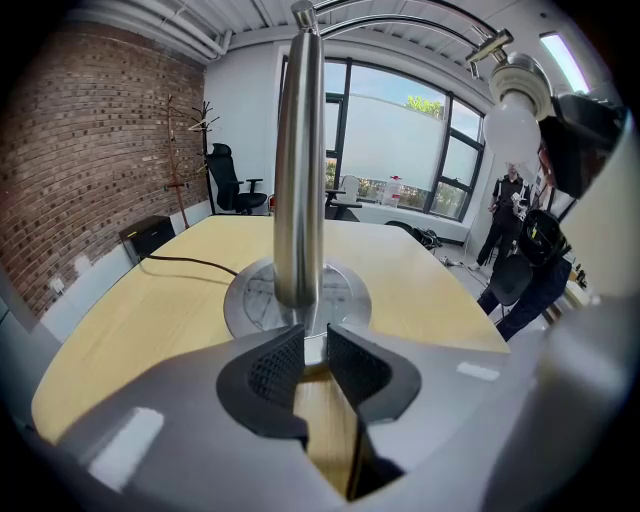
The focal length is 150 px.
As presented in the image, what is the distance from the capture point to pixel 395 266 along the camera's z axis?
259 mm

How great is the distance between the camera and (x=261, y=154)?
182.6cm

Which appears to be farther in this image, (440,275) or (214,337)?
(440,275)

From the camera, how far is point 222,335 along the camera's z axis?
13.2 centimetres

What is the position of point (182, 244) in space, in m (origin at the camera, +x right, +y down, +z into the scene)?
(-0.302, -0.017, 0.275)

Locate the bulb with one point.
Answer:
(513,131)

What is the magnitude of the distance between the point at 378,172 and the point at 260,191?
1.848 metres

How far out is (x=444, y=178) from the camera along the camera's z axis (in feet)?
6.640

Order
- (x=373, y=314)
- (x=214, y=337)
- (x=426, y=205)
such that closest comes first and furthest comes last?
(x=214, y=337), (x=373, y=314), (x=426, y=205)

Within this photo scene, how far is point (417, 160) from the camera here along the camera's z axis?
1.951m

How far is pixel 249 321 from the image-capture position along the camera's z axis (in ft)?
0.398

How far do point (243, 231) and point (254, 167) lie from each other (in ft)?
6.813

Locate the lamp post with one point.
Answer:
(297, 180)

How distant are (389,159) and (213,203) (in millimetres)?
2769

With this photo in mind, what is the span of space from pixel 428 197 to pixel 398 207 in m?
0.628

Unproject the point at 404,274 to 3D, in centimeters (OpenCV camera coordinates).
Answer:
(15.4, 3.9, 24.0)

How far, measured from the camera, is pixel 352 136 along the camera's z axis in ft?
6.190

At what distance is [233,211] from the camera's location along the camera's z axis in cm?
214.3

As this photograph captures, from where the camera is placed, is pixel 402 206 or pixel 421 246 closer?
pixel 421 246
